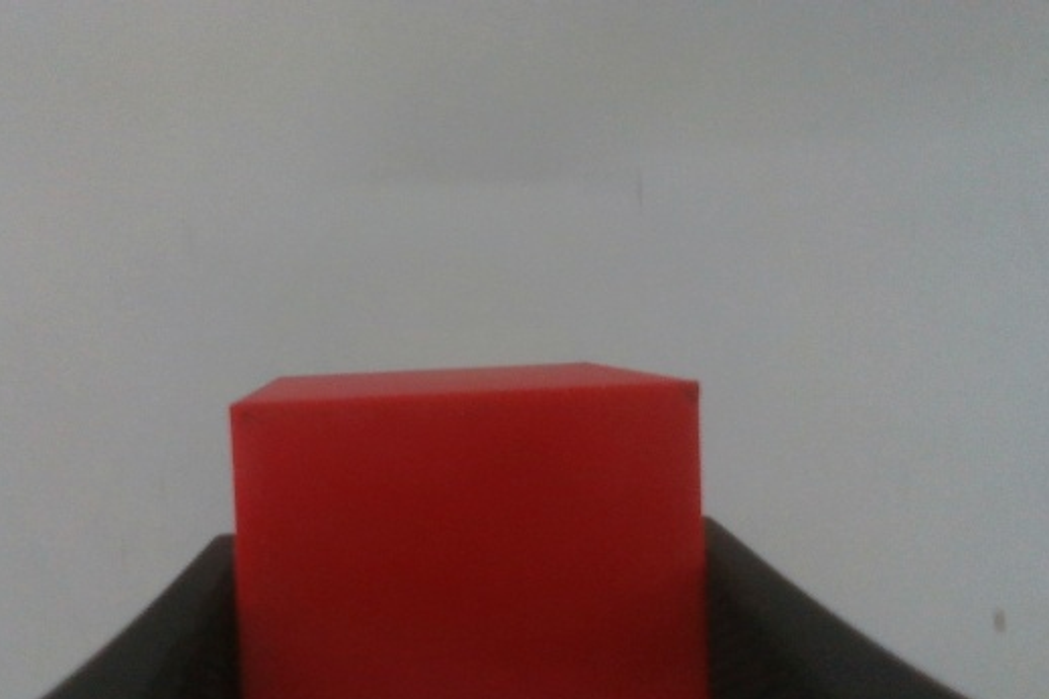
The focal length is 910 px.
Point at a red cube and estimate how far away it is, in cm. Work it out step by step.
Location: (470, 499)
Edges: (237, 557), (700, 544)
Size in pixels = √((700 − 237)² + (557 − 544)²) = 463 px
Physical size ≈ 5.3 cm
Depth = focal length × physical size / size in pixels = 910 × 5.3 / 463 = 10.4 cm
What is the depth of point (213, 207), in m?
0.24
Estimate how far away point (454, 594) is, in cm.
10.2
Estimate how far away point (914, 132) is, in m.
0.24
